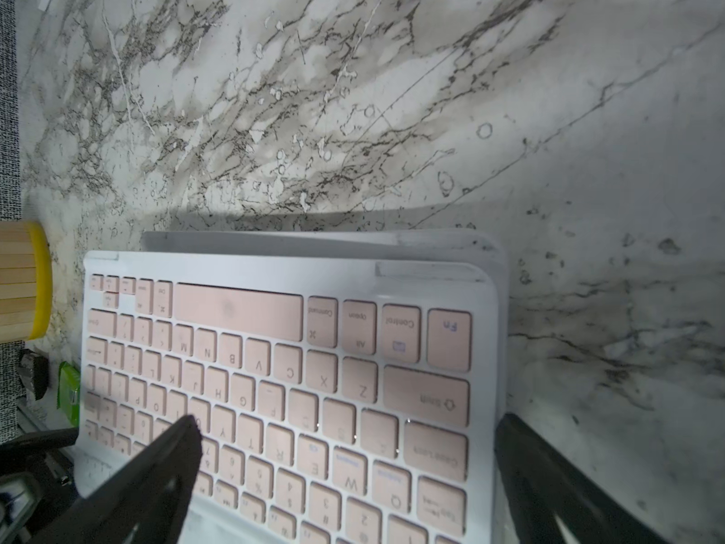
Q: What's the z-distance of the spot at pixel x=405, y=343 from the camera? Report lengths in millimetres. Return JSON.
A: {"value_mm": 117}
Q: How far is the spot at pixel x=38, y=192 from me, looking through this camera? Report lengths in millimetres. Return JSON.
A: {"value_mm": 443}
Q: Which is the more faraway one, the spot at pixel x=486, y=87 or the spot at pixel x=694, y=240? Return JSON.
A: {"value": "spot at pixel x=486, y=87"}
